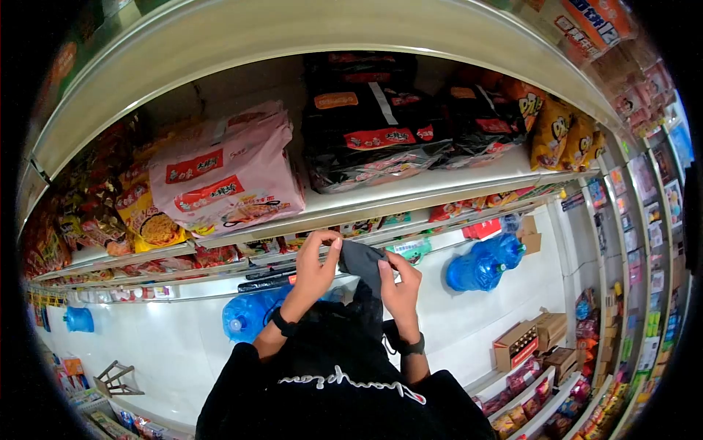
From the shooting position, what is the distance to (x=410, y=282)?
1.127ft

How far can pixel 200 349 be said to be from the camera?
999 mm

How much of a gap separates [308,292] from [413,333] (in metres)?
0.203

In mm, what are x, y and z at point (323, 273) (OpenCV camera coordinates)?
(-54, 89, 355)

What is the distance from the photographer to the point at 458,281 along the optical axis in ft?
3.967

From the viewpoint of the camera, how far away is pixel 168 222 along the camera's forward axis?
27.6 centimetres

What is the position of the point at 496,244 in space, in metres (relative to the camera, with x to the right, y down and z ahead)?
(0.812, 0.148, 1.108)

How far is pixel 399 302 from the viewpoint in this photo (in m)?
0.350

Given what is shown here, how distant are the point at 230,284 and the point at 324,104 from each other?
1151mm

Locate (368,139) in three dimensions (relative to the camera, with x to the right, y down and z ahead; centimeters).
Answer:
(1.5, -9.7, 26.3)

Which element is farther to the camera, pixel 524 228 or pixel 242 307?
pixel 524 228

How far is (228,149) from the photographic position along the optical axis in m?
0.233

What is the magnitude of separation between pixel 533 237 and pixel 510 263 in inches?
18.01

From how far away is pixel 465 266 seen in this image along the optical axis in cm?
117.6

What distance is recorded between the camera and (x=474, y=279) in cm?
110.6

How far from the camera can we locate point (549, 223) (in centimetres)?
131.6

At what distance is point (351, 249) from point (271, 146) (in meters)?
0.213

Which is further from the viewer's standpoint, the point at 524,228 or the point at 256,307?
the point at 524,228

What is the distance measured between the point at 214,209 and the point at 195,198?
1.69 inches

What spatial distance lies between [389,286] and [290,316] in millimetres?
177
